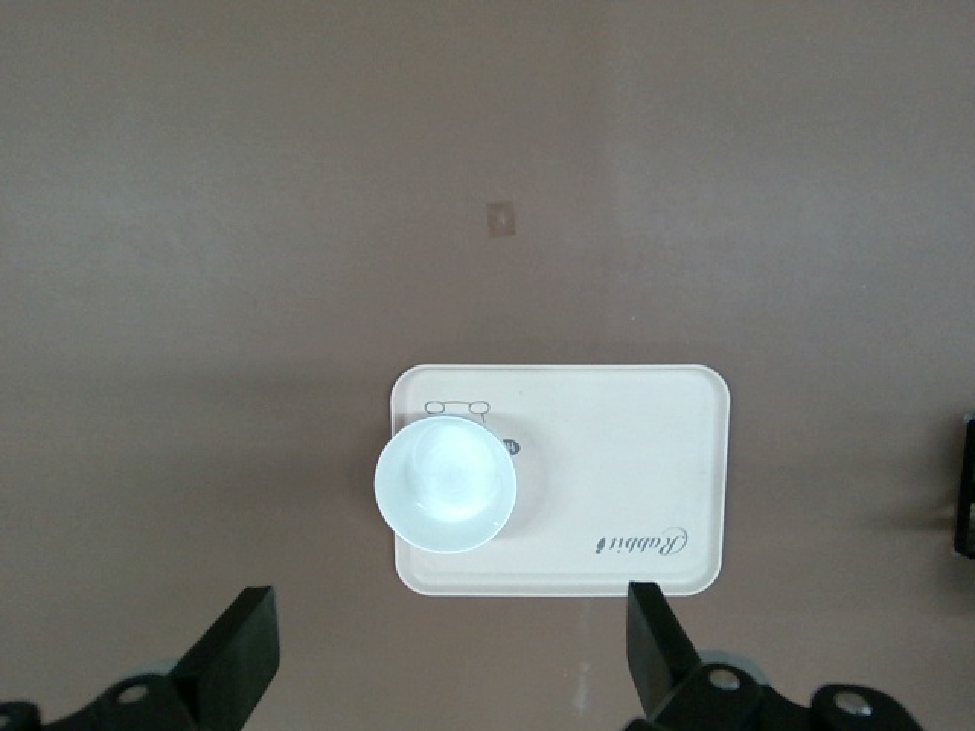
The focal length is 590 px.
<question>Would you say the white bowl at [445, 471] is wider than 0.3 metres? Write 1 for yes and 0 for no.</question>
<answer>0</answer>
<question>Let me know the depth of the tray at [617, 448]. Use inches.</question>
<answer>21.4 inches</answer>
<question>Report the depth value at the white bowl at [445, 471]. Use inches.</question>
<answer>21.0 inches</answer>
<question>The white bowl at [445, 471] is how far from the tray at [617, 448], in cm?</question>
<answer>15.9 centimetres</answer>
